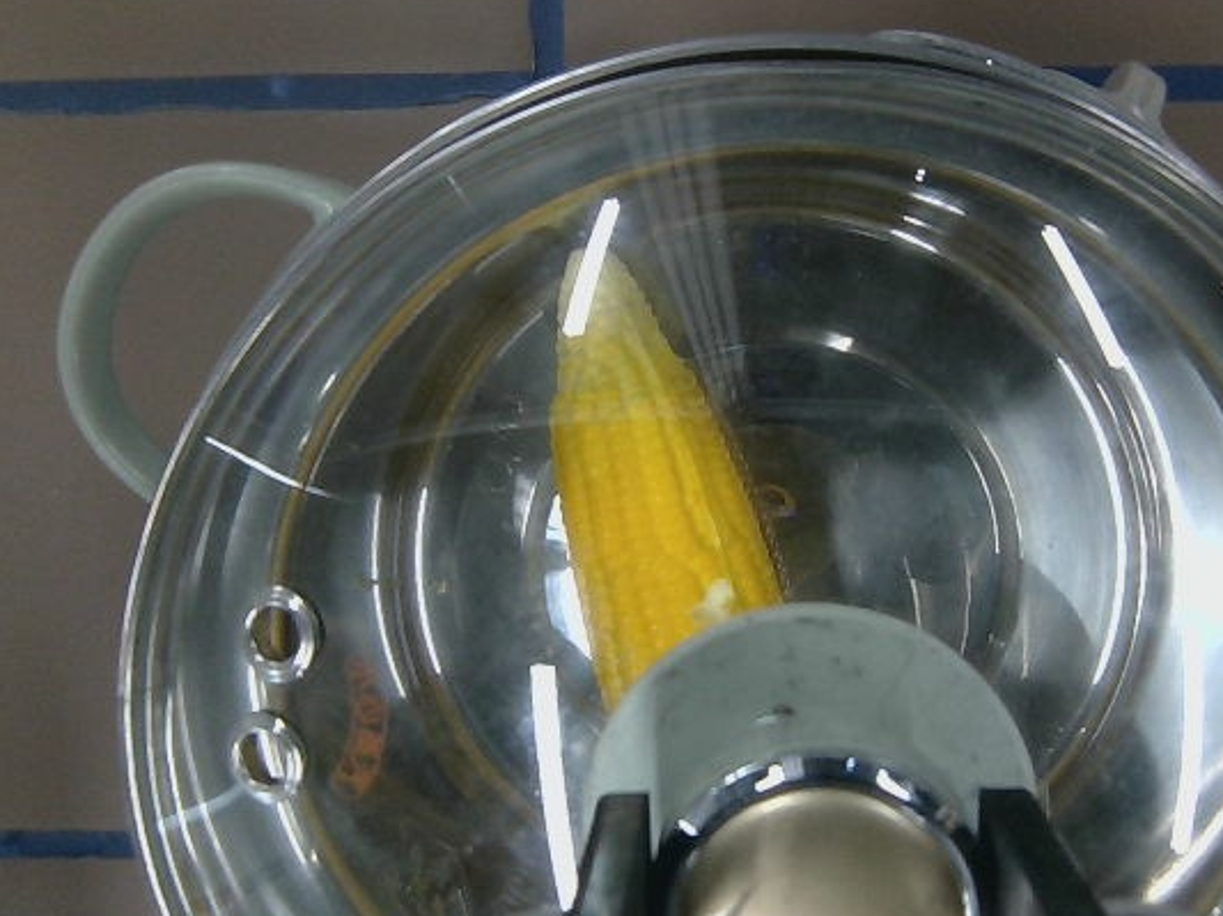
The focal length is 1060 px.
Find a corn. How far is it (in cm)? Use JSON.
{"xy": [652, 508], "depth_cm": 23.9}
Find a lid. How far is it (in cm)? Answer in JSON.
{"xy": [1146, 490], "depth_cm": 24.0}
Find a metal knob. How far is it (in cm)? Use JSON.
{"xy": [822, 889], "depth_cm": 13.8}
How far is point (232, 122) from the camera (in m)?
0.31
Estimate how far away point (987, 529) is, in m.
0.28
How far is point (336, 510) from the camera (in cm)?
22.3
